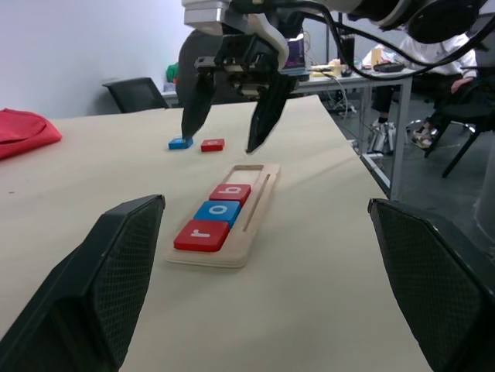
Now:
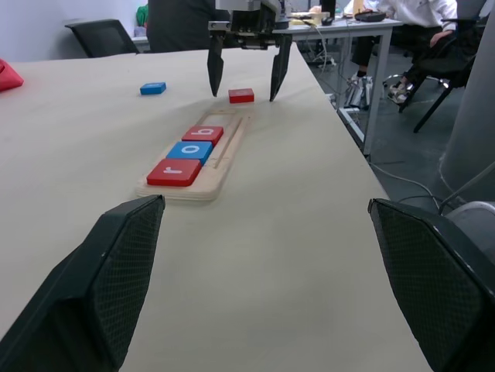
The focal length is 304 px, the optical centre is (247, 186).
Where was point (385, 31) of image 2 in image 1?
[405, 80]
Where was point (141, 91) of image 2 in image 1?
[170, 145]
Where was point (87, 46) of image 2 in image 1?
[121, 103]
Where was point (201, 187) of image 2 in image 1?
[229, 252]
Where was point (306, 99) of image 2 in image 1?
[334, 153]
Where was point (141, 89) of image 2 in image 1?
[170, 144]
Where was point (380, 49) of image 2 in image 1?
[401, 97]
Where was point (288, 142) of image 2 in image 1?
[318, 201]
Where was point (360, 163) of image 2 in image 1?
hidden
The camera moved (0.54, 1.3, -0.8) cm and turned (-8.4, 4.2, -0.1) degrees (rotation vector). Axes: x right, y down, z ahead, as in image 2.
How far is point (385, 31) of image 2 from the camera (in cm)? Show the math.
Same point in image 1: (405, 80)
Lens distortion: small
Corrected for the turn = (405, 80) rotated by (8.4, -4.2, 0.1) degrees = (387, 32)
Shift in x = 387 − 385 = 2 px, too small to triangulate
Estimated depth ≈ 122.4 cm
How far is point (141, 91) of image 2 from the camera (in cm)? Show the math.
Same point in image 1: (170, 145)
Lens distortion: small
Corrected for the turn = (170, 145) rotated by (8.4, -4.2, 0.1) degrees = (143, 97)
Shift in y = 97 − 91 = 6 px, too small to triangulate
Estimated depth ≈ 41.3 cm
